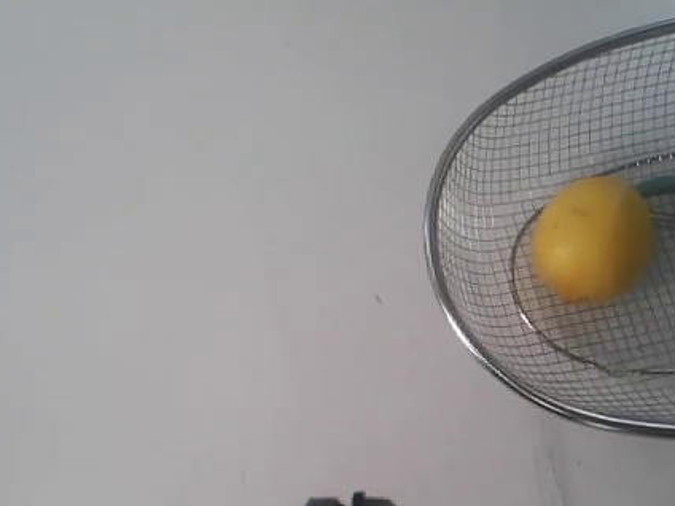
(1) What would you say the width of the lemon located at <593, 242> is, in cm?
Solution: approximately 5.5cm
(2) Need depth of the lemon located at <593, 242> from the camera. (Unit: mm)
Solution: approximately 370mm
